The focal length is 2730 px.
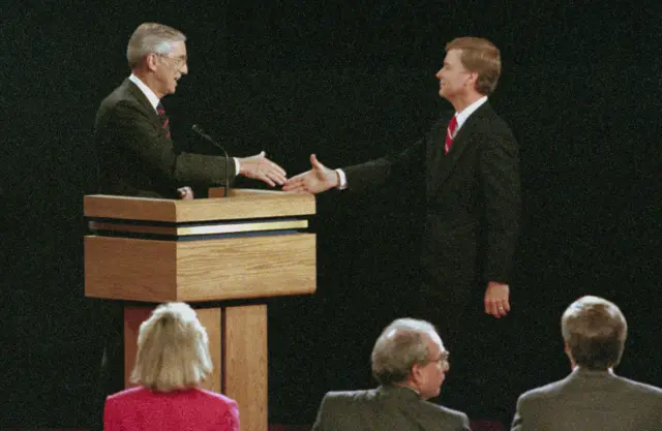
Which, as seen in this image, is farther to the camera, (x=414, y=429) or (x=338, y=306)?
(x=338, y=306)

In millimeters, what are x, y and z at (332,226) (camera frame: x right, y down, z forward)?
(7, 48, 11594)

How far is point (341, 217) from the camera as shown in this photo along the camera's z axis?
38.0 feet

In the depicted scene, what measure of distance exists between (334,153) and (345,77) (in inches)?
13.2

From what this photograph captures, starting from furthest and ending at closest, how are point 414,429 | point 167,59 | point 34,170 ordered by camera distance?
point 34,170 → point 167,59 → point 414,429

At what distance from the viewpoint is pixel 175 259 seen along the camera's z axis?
329 inches

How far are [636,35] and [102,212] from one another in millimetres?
3014

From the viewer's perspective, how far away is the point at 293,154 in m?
11.4

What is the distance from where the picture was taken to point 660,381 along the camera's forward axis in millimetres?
11359

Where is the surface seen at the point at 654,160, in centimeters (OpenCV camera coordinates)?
(132, -22, 1116)

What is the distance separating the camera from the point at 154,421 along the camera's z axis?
6832mm

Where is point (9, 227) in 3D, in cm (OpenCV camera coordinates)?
(-136, 5, 1155)

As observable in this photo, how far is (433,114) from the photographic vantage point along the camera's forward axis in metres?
11.2

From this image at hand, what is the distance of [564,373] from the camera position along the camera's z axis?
37.9ft

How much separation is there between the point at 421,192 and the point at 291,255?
104 inches

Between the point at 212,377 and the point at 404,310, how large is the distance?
285cm

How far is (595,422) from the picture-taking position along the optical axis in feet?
22.6

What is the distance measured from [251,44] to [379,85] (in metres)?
0.56

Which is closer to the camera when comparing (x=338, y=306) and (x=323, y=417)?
(x=323, y=417)

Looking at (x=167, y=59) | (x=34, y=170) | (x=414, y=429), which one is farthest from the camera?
(x=34, y=170)

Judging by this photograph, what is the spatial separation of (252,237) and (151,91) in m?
1.17

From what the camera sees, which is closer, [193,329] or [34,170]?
[193,329]

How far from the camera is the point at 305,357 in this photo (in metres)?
11.8
